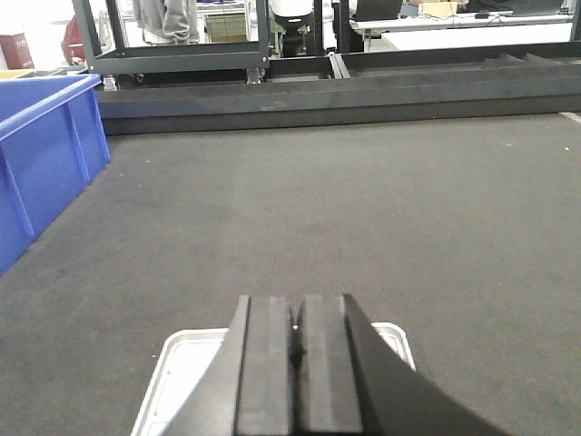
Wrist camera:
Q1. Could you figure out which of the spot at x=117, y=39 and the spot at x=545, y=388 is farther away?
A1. spot at x=117, y=39

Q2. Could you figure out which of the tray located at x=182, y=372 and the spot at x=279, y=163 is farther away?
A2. spot at x=279, y=163

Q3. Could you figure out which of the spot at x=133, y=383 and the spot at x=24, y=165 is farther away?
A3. spot at x=24, y=165

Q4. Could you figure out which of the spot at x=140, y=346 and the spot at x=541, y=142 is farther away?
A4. spot at x=541, y=142

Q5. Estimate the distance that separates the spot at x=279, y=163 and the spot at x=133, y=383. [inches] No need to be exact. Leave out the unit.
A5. 20

